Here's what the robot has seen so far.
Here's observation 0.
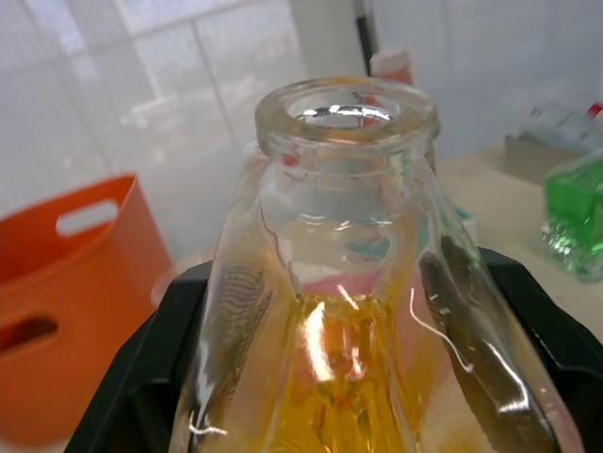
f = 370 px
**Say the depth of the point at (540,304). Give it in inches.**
2.6 inches

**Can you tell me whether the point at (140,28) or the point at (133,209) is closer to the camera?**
the point at (133,209)

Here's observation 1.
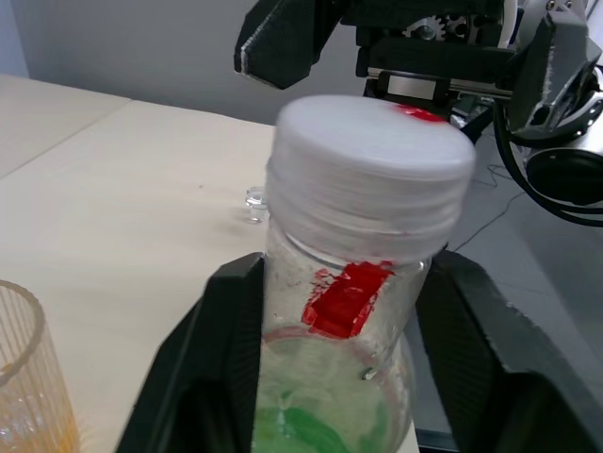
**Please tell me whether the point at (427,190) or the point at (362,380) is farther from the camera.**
the point at (362,380)

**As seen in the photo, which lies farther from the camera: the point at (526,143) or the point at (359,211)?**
the point at (526,143)

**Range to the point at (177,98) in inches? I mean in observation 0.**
22.7 inches

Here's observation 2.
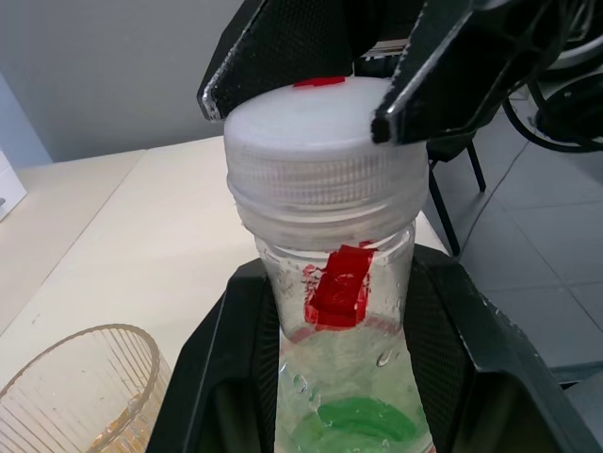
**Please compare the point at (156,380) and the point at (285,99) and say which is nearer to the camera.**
the point at (285,99)

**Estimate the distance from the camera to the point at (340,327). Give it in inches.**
2.9 inches

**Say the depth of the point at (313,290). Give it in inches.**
2.7 inches

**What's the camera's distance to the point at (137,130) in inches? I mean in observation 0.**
22.7 inches

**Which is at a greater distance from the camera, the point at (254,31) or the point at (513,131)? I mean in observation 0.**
the point at (254,31)

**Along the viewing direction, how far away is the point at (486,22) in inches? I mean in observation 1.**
5.1 inches

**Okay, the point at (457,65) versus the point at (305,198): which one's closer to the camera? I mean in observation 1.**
the point at (305,198)

